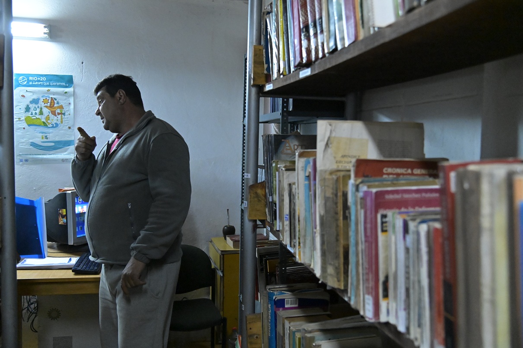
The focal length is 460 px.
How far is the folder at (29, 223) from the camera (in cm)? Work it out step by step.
Endpoints: (29, 199), (32, 258)
Actual size ≈ 33.8 cm
Apparent size = sqrt((32 - 29)^2 + (258 - 199)^2) = 59 px
Depth = focal length * actual size / apparent size = 460 * 33.8 / 59 = 263.5 cm
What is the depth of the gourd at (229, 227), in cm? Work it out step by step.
Endpoints: (226, 209), (234, 234)
Actual size ≈ 18.4 cm
Apparent size = sqrt((234 - 226)^2 + (234 - 209)^2) = 26 px
Depth = focal length * actual size / apparent size = 460 * 18.4 / 26 = 325.5 cm
